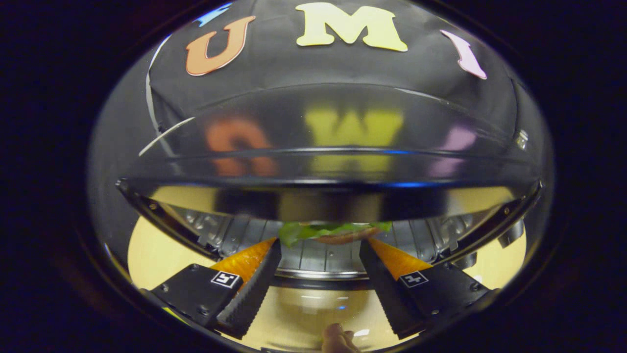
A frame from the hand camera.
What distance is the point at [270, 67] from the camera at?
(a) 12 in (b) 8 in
(a) 12 in
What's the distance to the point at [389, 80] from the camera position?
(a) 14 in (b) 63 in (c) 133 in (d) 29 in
(a) 14 in
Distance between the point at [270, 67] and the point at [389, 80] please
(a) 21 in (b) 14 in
(b) 14 in
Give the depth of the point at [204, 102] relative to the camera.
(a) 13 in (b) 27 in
(a) 13 in
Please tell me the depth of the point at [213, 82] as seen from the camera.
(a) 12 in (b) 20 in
(a) 12 in
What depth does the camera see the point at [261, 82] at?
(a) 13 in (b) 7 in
(a) 13 in
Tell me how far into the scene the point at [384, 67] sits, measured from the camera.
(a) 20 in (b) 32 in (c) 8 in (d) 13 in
(d) 13 in
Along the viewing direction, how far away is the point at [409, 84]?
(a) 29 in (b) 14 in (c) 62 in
(b) 14 in
